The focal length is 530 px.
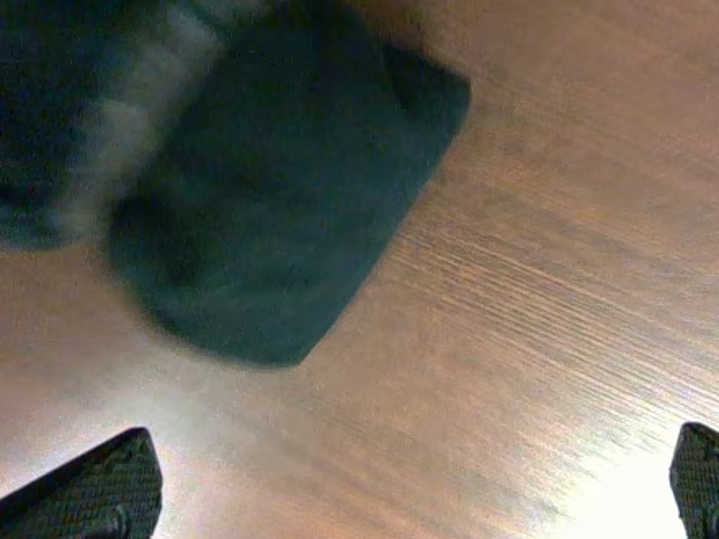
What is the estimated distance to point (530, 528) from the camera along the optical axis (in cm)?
22.4

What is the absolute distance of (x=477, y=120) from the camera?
189 mm

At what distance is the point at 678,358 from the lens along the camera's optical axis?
0.194 m

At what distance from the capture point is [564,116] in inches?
7.20

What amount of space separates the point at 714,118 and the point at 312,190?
0.141 m

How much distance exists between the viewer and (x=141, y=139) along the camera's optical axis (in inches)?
7.38

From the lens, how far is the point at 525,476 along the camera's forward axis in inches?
8.60

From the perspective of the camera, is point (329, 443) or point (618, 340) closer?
point (618, 340)

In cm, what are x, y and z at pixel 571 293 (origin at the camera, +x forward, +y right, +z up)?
(19.7, 8.2, -0.9)

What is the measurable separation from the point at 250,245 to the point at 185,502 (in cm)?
14.6

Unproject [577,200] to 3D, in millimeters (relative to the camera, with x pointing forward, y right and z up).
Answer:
(188, 81, 26)

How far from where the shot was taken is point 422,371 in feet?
0.713

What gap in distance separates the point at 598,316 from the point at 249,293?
131 mm

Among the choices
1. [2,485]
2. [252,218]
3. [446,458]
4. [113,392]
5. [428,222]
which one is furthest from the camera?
[2,485]

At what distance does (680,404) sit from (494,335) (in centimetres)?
7.9

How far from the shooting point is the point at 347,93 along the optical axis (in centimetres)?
16.5

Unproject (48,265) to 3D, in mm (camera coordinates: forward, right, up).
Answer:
(240, -131, 2)

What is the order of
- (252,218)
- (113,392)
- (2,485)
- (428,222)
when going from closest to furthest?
1. (252,218)
2. (428,222)
3. (113,392)
4. (2,485)

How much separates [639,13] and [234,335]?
180 millimetres

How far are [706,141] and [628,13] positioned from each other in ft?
0.172

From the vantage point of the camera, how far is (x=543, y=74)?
7.12 inches

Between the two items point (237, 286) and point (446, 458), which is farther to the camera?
point (446, 458)

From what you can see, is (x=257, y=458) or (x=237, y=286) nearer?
(x=237, y=286)
